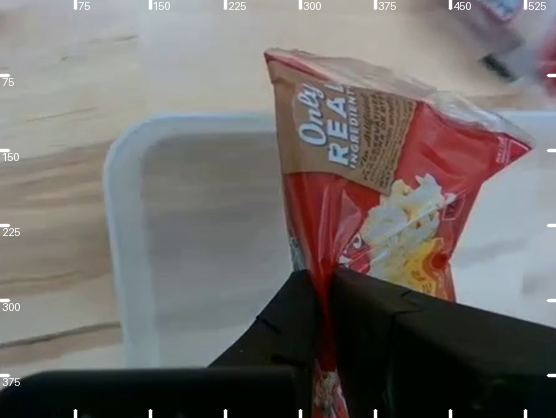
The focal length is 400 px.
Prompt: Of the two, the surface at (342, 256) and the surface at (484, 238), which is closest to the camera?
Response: the surface at (342, 256)

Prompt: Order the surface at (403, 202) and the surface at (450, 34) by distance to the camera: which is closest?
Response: the surface at (403, 202)

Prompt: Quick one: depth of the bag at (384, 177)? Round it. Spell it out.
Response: five inches

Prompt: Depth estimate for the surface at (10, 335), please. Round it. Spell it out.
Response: seven inches

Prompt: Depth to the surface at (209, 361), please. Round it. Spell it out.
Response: eight inches

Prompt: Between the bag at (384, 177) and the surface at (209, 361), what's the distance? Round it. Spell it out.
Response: six inches

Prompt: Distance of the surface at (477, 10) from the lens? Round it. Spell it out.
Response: eight inches

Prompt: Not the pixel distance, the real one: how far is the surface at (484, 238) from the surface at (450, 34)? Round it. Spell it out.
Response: five inches

